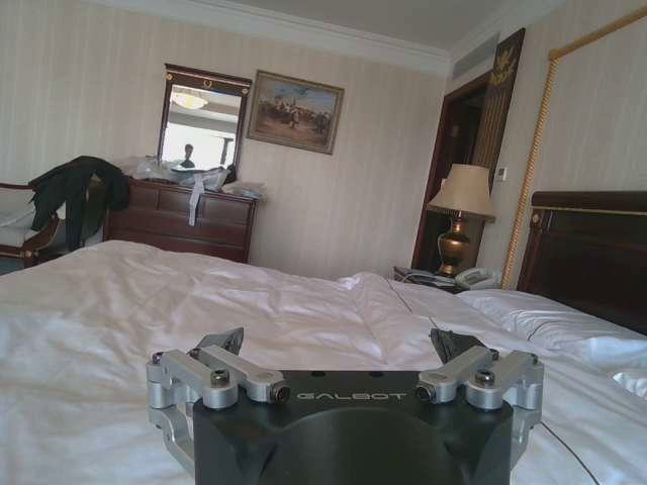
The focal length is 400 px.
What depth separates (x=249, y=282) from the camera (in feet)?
4.987

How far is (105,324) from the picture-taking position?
0.850 meters

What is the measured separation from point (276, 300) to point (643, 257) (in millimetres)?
1380

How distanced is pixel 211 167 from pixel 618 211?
285.9cm

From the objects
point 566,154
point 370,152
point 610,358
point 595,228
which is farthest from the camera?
point 370,152

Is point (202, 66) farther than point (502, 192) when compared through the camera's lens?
Yes

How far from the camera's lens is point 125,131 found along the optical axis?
3.522m

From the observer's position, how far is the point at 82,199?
2785 mm

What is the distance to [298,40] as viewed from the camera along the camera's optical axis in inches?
140.84

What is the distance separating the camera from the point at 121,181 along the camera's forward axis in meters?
3.058

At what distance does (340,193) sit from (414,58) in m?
1.454

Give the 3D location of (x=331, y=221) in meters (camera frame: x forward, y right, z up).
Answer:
(3.839, 0.117, 0.232)

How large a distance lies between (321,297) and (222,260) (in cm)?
54.4

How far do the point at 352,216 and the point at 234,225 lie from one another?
119.0cm

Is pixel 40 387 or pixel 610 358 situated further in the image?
pixel 610 358

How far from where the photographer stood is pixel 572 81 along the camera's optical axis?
2.064m

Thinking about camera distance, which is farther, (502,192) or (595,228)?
(502,192)

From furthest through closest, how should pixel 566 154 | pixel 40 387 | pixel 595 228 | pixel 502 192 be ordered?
pixel 502 192
pixel 566 154
pixel 595 228
pixel 40 387

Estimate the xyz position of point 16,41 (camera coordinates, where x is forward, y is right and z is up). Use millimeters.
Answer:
(3335, -2569, 1736)

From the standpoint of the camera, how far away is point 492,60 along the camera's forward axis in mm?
2941

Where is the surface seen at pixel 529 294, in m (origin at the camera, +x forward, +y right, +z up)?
(1.882, 1.006, -0.234)

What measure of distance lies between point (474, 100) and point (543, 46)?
107.9 cm

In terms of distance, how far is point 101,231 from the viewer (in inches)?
125.18
